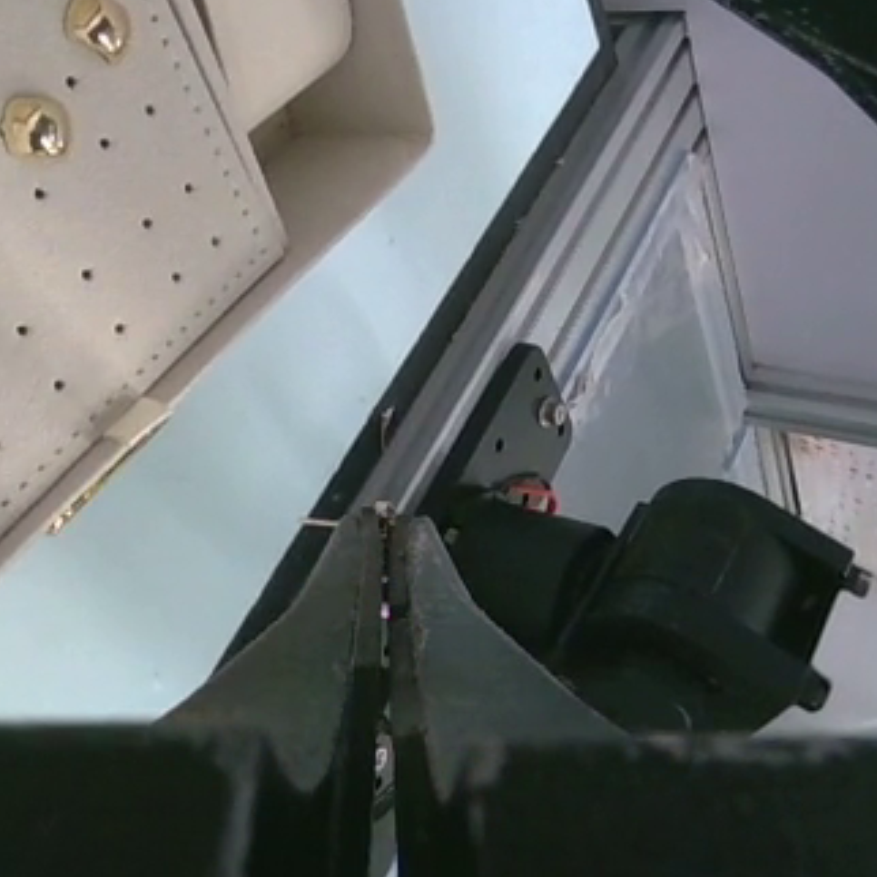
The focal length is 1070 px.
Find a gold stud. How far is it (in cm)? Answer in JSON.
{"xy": [99, 23], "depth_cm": 18.1}
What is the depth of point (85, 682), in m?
0.305
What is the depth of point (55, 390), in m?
0.185
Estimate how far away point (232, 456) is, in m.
0.340
